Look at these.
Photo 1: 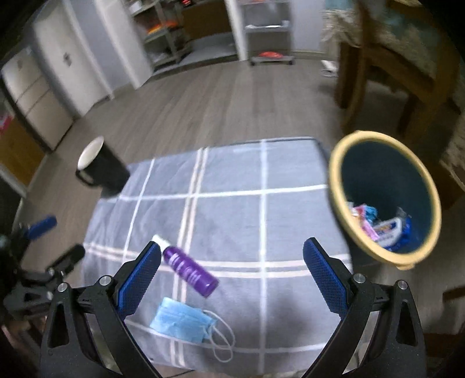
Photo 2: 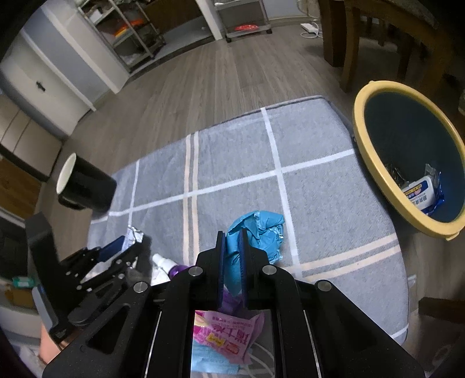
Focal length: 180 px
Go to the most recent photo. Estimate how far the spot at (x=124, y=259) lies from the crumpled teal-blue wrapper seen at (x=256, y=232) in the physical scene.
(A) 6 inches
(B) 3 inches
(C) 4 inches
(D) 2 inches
(A) 6 inches

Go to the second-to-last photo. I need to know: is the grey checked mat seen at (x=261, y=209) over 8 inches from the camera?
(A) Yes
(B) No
(A) Yes

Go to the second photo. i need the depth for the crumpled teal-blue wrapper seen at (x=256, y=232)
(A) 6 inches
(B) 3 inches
(A) 6 inches

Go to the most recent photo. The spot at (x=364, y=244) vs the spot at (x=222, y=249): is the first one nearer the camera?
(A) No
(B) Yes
(A) No

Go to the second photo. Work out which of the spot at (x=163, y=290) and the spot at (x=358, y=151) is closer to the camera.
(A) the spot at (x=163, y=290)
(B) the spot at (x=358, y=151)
(A) the spot at (x=163, y=290)

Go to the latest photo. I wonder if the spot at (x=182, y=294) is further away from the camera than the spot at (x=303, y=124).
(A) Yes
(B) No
(B) No

